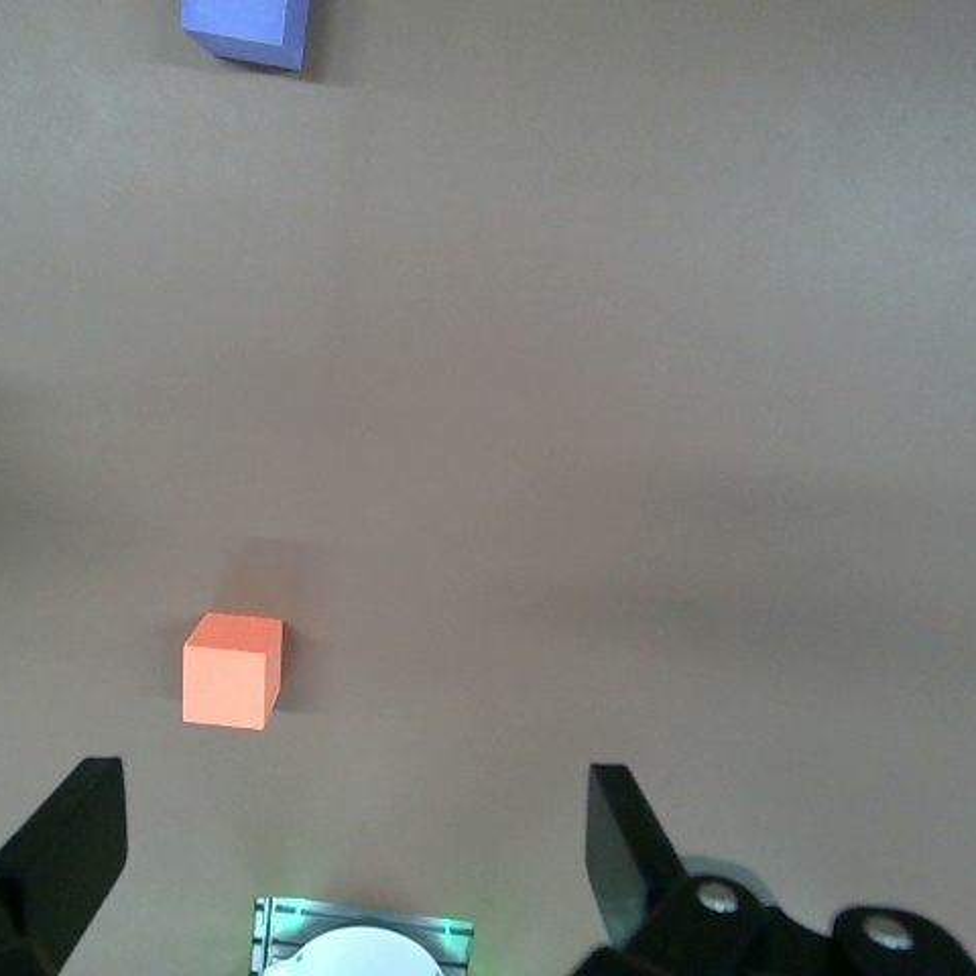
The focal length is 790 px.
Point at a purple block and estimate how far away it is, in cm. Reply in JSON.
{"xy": [249, 31], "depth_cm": 44.5}
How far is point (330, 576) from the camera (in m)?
0.605
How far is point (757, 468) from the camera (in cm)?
57.0
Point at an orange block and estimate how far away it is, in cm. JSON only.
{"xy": [232, 669], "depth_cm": 56.6}
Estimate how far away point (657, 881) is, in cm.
11.3
